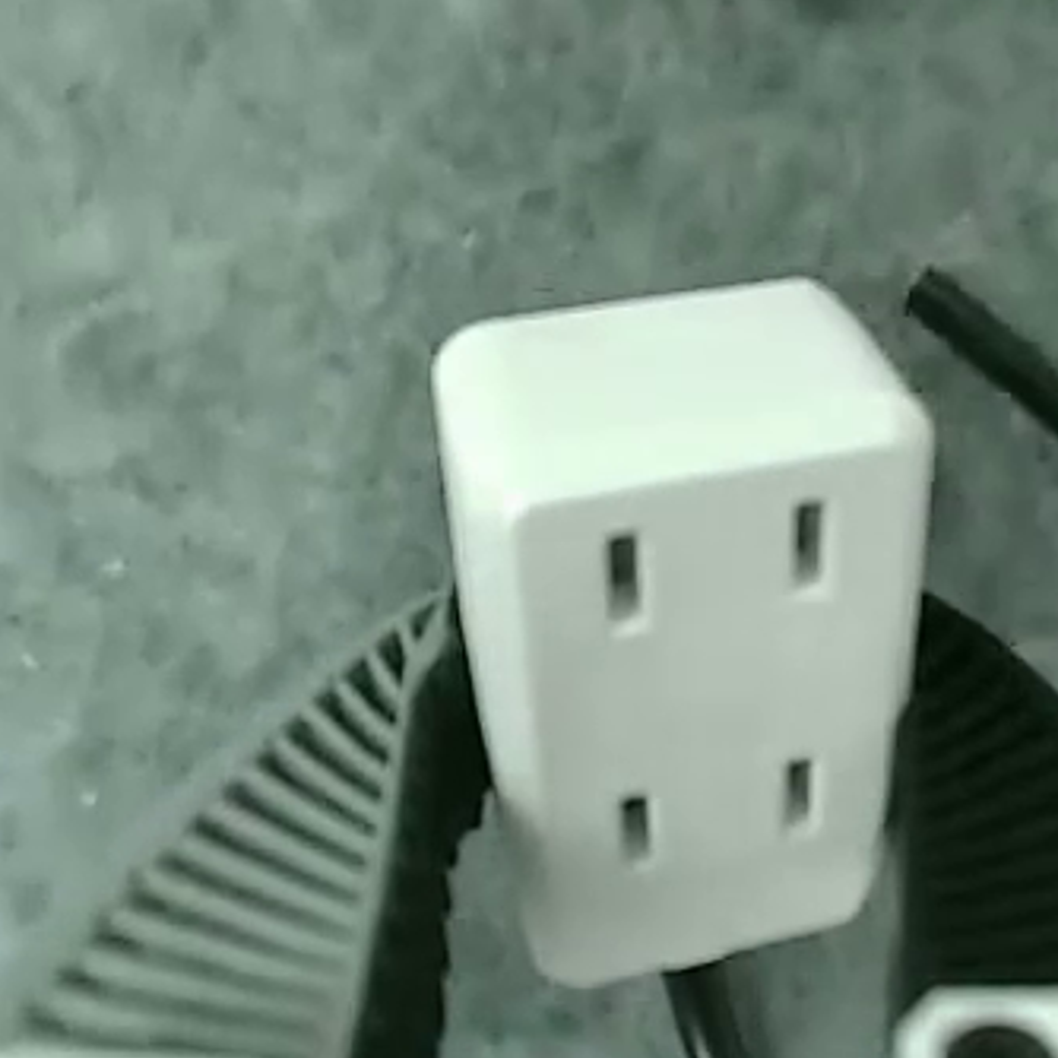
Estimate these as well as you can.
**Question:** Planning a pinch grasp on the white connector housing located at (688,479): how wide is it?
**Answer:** Maybe 3.1 cm.

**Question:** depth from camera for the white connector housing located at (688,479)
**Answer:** The depth is 8.8 cm.

